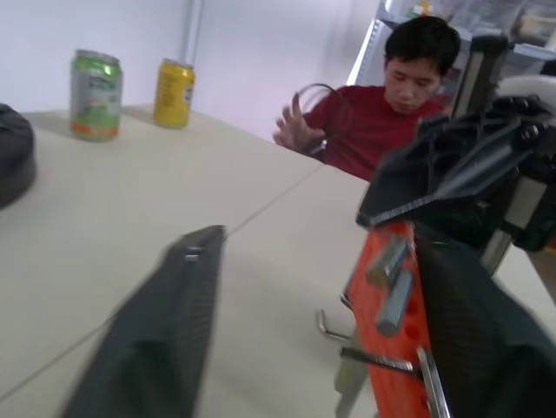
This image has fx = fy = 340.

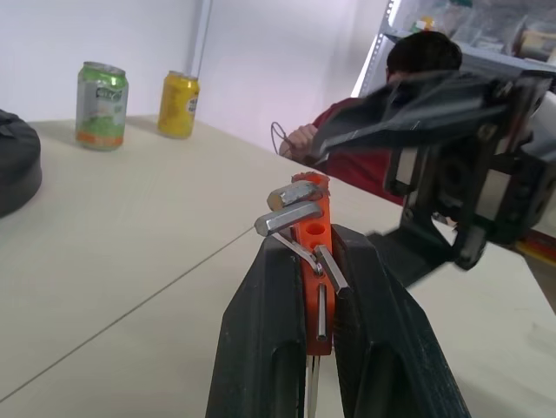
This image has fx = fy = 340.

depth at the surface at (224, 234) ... 37.3 cm.
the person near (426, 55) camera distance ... 90.7 cm.
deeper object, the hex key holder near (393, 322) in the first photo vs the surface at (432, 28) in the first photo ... The surface at (432, 28) in the first photo.
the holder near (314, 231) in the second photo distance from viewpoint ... 8.8 cm.
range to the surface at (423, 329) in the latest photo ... 6.3 cm.
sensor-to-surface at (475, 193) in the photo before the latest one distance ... 8.8 cm.
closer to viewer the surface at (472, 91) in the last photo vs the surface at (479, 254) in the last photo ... The surface at (472, 91) in the last photo.
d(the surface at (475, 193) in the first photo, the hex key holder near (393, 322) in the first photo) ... 4.3 cm.
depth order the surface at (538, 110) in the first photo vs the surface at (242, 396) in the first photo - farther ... The surface at (242, 396) in the first photo.
